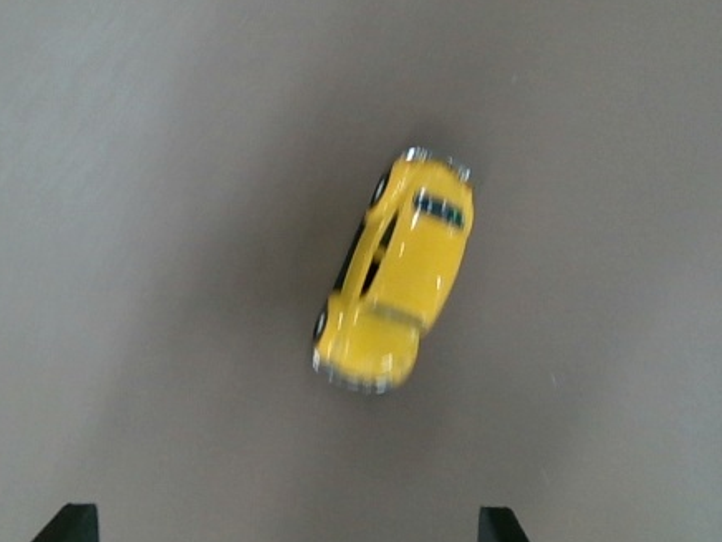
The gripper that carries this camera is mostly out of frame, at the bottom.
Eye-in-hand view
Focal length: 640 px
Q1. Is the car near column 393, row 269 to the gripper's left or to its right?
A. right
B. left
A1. A

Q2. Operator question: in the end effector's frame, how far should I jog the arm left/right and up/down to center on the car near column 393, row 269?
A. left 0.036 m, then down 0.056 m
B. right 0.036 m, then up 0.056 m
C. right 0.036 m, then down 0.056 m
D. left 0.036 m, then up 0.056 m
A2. B

